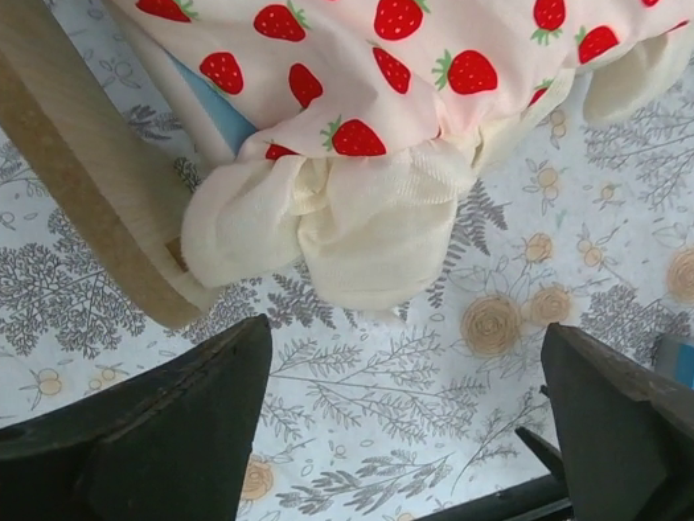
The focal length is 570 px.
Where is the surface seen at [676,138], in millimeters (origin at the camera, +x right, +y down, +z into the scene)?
(214, -80, 345)

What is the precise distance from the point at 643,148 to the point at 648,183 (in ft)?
0.074

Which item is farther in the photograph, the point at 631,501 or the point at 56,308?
the point at 56,308

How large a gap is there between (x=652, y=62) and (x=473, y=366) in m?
0.204

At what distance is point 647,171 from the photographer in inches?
13.63

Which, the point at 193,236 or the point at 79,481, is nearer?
the point at 79,481

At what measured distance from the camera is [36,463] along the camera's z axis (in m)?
0.062

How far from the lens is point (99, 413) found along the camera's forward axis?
90mm

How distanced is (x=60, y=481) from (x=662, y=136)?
37.9 cm

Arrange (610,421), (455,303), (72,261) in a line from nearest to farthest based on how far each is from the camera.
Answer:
1. (610,421)
2. (72,261)
3. (455,303)

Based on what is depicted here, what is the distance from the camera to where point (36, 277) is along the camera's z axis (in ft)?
1.054

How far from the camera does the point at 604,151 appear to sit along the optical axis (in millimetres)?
342

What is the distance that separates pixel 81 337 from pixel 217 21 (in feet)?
0.698

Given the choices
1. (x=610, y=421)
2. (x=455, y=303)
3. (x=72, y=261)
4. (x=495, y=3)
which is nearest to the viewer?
(x=610, y=421)

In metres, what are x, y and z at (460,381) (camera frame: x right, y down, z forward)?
(0.073, 0.077, 0.354)

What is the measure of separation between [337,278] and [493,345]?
17.3cm

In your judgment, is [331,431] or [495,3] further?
[331,431]

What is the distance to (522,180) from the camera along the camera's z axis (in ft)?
1.113

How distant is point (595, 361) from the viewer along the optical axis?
4.16 inches

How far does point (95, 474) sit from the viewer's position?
0.234ft

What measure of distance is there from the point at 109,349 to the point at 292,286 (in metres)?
0.106

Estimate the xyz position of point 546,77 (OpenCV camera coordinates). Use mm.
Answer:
(72, -66, 198)

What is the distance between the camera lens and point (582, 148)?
340mm
